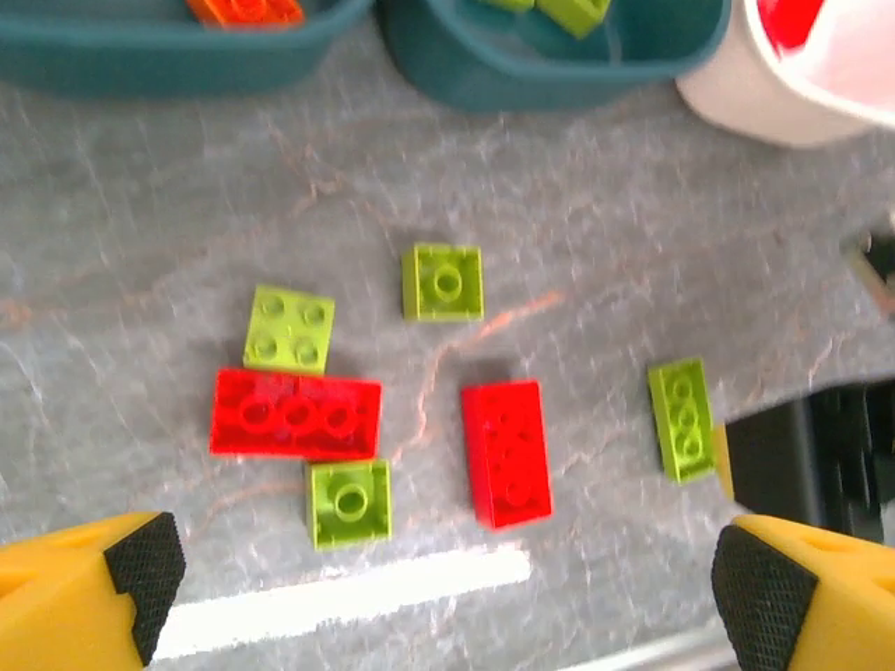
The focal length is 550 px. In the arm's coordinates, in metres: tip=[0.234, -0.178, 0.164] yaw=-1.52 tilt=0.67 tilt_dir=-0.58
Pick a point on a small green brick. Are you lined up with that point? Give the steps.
Small green brick: at (290, 325)
Where the gripper would land if lowered vertically: (309, 450)
Gap right in the picture ~ -0.008 m
Gap up in the picture ~ 0.048 m
Picture right, in the arm's axes = (cos(yaw), sin(yaw)) = (cos(-1.52), sin(-1.52)) = (0.051, -0.999)
Picture up, in the arm's axes = (-sin(yaw), cos(yaw)) = (0.999, 0.051)
Move = gap right * picture right + gap up * picture up = -0.008 * (0.051, -0.999) + 0.048 * (0.999, 0.051) = (0.048, 0.010) m
Target = tip + move = (0.234, -0.178) + (0.048, 0.010) = (0.282, -0.168) m
Length of the move = sqrt(0.048**2 + 0.010**2) = 0.049 m
Lined up (within 0.02 m)? 0.049 >= 0.02, so no
